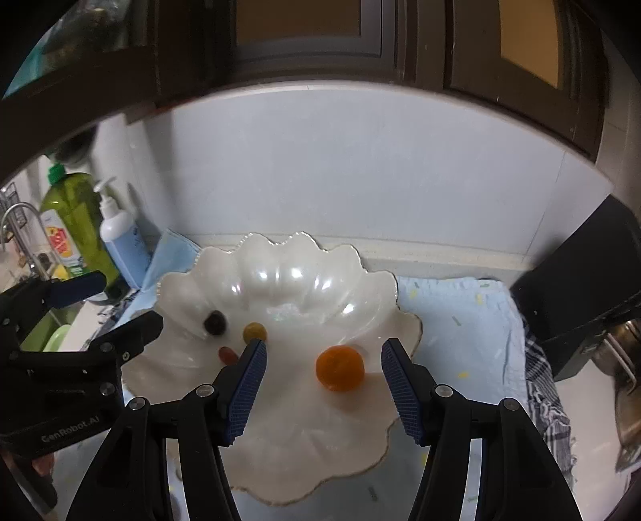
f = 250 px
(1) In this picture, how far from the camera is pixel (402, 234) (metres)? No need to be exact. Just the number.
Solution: 0.30
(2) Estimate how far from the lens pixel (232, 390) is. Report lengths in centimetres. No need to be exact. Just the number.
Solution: 8
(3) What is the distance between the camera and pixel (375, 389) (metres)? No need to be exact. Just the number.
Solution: 0.20
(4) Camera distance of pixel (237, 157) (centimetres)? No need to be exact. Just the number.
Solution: 25
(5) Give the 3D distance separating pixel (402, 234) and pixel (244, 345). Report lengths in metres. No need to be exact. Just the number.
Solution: 0.23
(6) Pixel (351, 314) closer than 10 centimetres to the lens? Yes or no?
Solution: no
